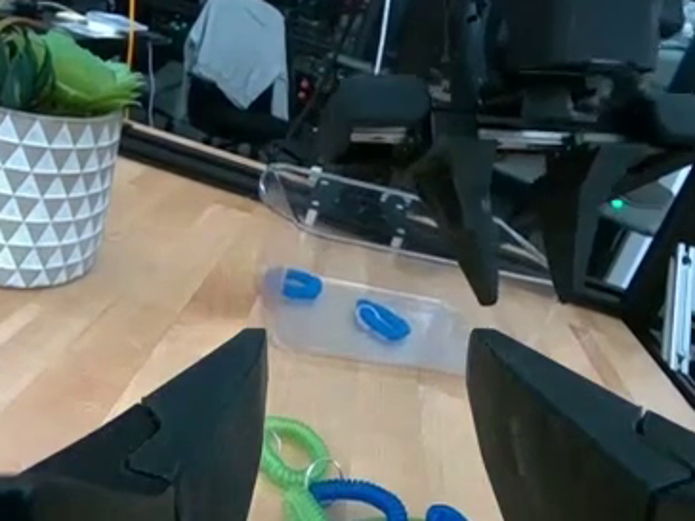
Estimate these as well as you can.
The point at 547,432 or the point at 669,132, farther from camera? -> The point at 669,132 is the farther one.
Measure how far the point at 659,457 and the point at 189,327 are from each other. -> Roughly 0.411 meters in a straight line.
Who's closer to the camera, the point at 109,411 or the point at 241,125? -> The point at 109,411 is in front.
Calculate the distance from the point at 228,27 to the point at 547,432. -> My estimate is 2.725 meters.
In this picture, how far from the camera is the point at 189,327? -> 0.448 meters or so.
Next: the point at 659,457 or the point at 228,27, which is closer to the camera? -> That's the point at 659,457.
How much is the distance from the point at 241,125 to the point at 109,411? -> Approximately 2.525 meters.
